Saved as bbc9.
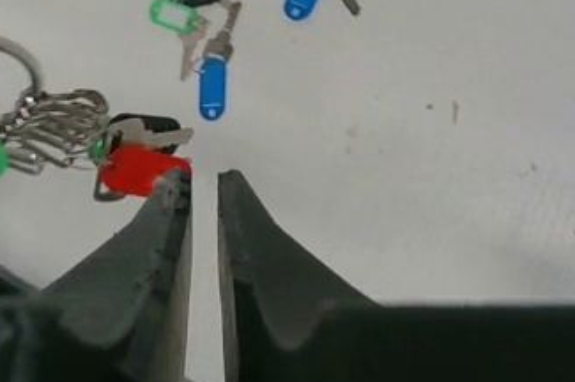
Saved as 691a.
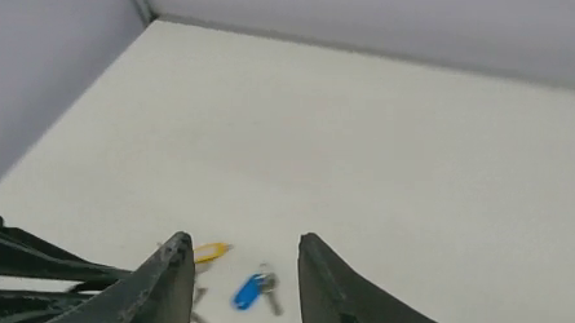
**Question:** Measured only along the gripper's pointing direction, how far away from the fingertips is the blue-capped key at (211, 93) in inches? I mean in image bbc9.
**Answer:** Approx. 10.1 inches

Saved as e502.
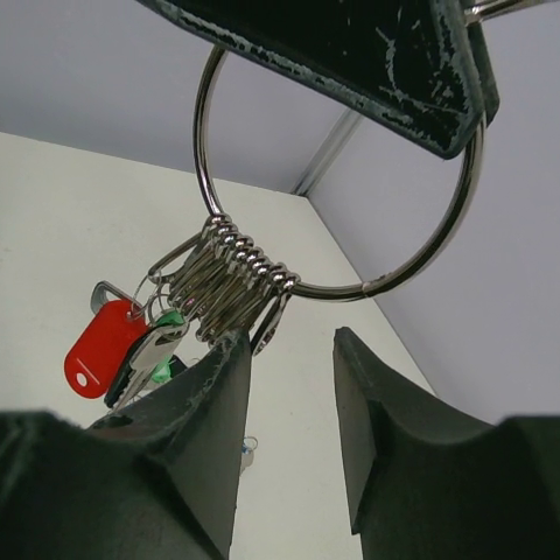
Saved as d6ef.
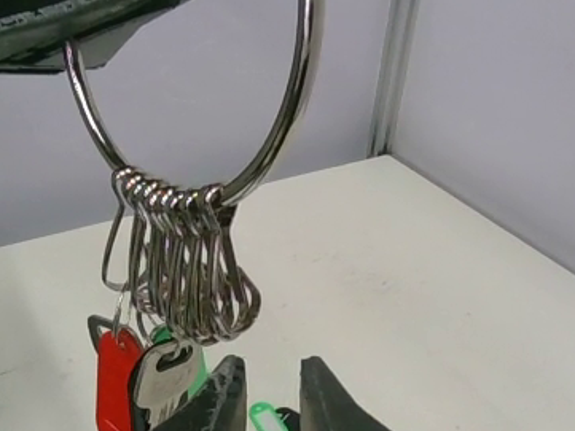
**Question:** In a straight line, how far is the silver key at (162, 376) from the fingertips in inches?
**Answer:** Approx. 1.7 inches

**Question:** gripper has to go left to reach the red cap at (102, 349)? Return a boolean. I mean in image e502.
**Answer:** True

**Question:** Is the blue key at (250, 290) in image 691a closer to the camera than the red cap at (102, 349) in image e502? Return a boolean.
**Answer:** False

